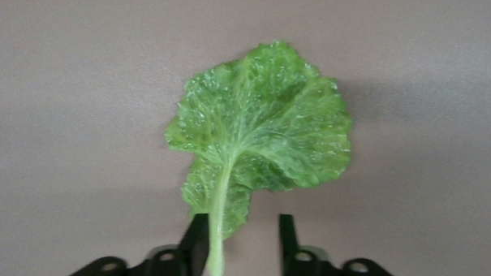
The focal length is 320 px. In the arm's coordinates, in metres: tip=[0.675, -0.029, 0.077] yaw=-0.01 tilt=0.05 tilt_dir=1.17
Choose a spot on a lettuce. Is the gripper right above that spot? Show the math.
Lettuce: at (262, 121)
Where the gripper would land: (247, 200)
Offset right in the picture: about 0.012 m
Offset up in the picture: about 0.061 m
Picture right, in the arm's axes = (cos(yaw), sin(yaw)) = (cos(-0.01), sin(-0.01)) = (1.000, -0.010)
Picture up, in the arm's axes = (-sin(yaw), cos(yaw)) = (0.010, 1.000)
Move = offset right * picture right + offset up * picture up = 0.012 * (1.000, -0.010) + 0.061 * (0.010, 1.000) = (0.013, 0.061) m
Target = tip + move = (0.675, -0.029) + (0.013, 0.061) = (0.688, 0.032) m
Distance to move = sqrt(0.013^2 + 0.061^2) = 0.062 m
Lined up (within 0.02 m)? 0.062 >= 0.02, so no
